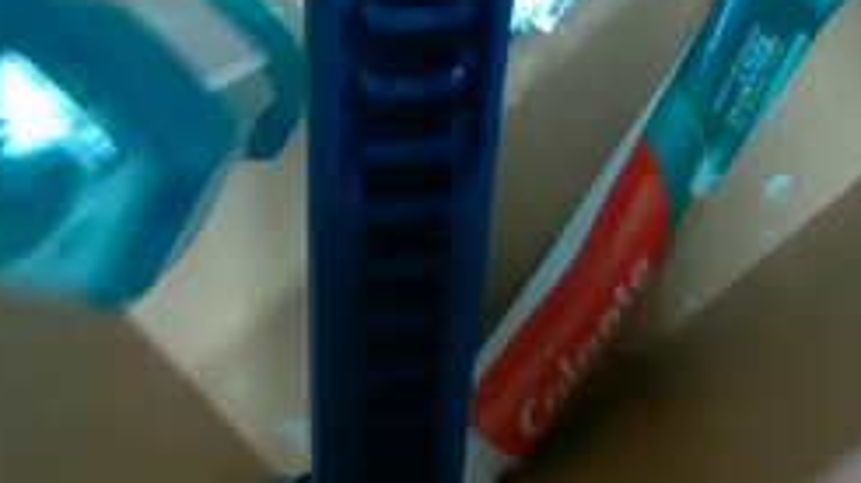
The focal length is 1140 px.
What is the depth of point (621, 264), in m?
0.243
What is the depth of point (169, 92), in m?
0.142
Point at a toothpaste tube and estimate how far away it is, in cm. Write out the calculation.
Position in the image: (544, 348)
Endpoints: (591, 189), (670, 241)
Apparent size = √((670 − 591)² + (241 − 189)²) = 95 px
Real size ≈ 2.0 cm
Depth = focal length × real size / apparent size = 1140 × 2.0 / 95 = 24.0 cm
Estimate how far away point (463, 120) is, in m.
0.060
